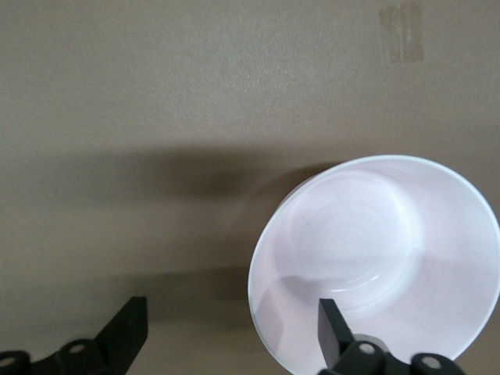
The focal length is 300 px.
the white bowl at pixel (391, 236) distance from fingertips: 3.9in
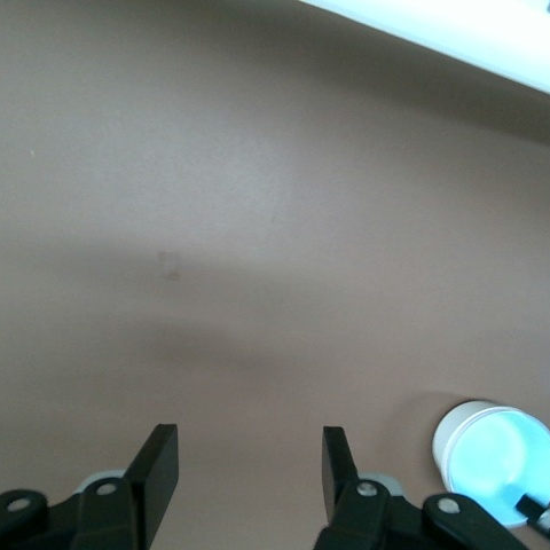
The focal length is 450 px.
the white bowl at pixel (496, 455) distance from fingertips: 17.7in
